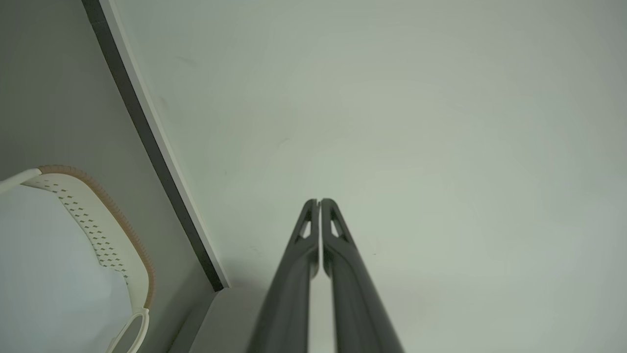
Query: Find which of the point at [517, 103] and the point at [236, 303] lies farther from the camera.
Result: the point at [236, 303]
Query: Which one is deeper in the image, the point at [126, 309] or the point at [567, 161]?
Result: the point at [567, 161]
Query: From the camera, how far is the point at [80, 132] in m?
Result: roughly 0.444 m
